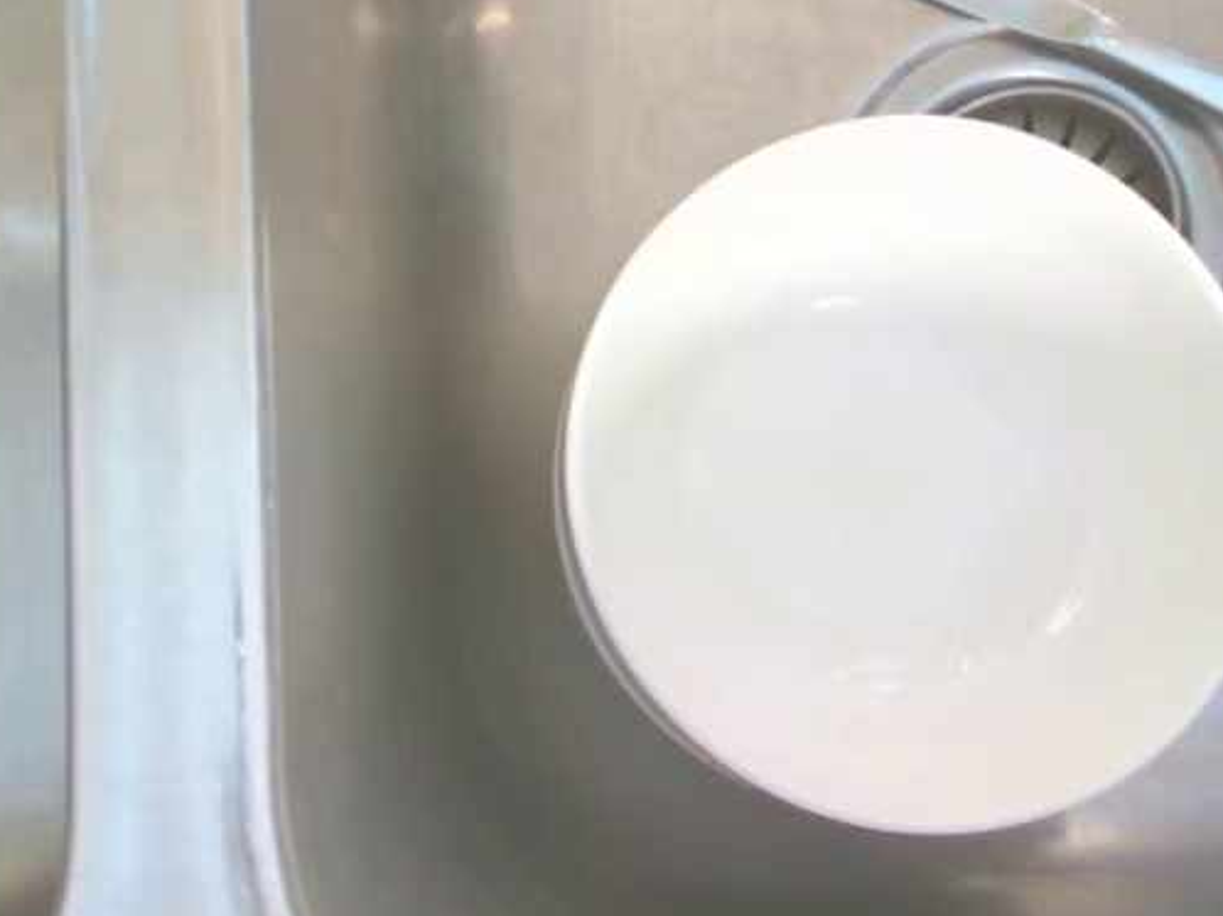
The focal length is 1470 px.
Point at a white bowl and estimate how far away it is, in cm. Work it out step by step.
Position in the image: (914, 467)
Opposite edges: (918, 116), (918, 833)
Size in the image = 833 - 116 = 717 px
True size: about 15.5 cm
Distance from the camera = focal length * true size / size in the image = 1470 * 15.5 / 717 = 31.8 cm
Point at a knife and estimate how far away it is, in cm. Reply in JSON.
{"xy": [1035, 8], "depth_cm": 41.7}
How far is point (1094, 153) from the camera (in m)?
0.416
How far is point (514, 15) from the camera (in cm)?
41.3
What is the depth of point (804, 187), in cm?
33.0
